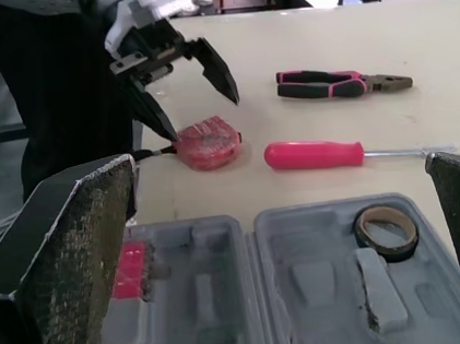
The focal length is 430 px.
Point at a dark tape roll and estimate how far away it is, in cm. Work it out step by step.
Location: (381, 213)
Edges: (358, 216), (415, 248)
Size in the image = sqrt((415 - 358)**2 + (248 - 216)**2) = 65 px
Real size ~ 4.2 cm
Depth = focal length * real size / size in the image = 430 * 4.2 / 65 = 27.8 cm
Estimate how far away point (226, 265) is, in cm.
27.7
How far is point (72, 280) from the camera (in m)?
0.066
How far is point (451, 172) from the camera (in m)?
0.092
